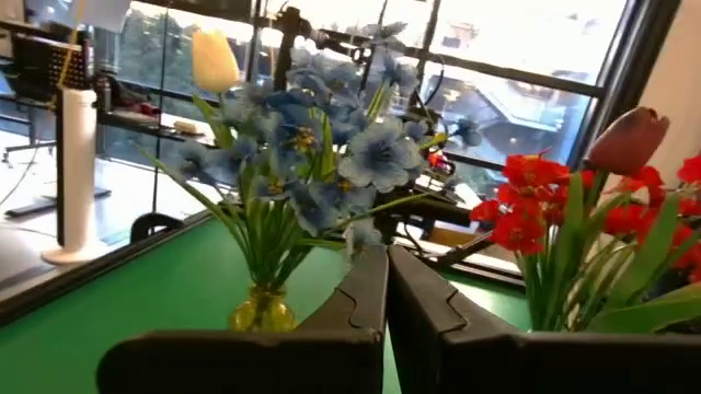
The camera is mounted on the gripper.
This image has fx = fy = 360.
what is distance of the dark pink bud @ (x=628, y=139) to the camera 23 cm
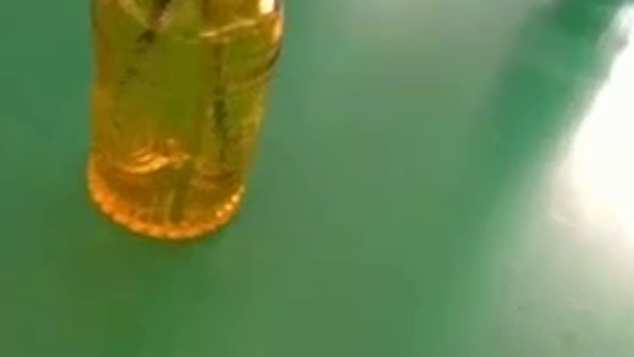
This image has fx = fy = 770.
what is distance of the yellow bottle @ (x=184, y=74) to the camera 29 cm
